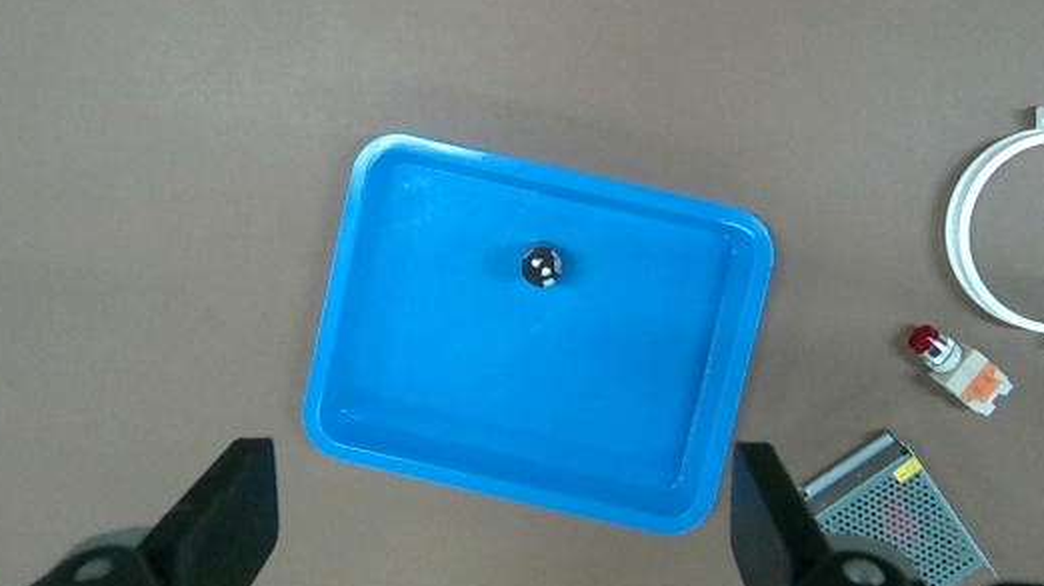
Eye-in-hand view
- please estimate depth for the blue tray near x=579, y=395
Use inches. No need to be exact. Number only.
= 25
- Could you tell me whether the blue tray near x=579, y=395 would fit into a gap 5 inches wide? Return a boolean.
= False
